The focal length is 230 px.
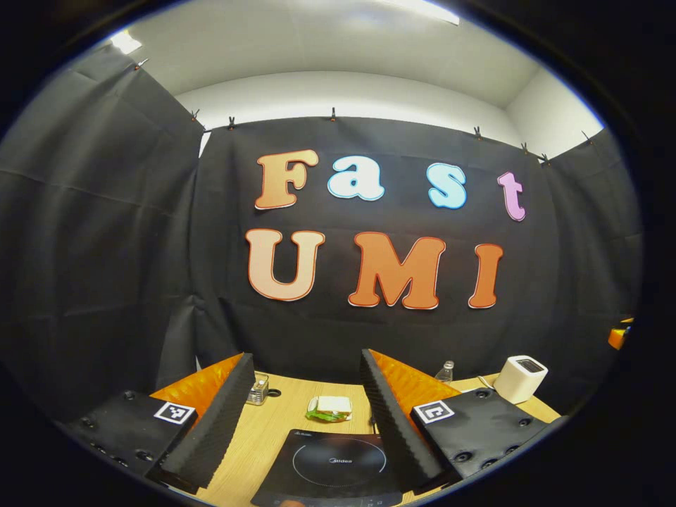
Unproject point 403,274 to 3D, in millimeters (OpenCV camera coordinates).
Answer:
(225, 81, 739)

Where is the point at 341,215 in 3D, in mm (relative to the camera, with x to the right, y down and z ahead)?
(15, -149, 763)

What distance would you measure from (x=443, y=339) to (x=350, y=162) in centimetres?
83.2

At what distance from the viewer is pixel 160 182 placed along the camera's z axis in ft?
1.857

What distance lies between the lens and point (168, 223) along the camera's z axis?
2.087ft

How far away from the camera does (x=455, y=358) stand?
2.413 ft

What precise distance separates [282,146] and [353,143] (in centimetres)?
28.6

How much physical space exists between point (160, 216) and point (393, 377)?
0.831 meters

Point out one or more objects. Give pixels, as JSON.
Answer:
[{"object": "induction cooktop", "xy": [336, 464]}]

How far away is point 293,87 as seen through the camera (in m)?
0.764

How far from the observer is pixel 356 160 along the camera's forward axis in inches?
30.70

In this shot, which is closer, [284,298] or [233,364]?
[233,364]

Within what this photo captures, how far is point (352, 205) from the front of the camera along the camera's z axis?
2.508 feet

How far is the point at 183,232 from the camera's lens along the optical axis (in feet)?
2.380

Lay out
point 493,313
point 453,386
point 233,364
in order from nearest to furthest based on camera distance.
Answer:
point 233,364, point 453,386, point 493,313

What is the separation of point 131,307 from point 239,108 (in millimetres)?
1100

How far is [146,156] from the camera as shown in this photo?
46.9 centimetres
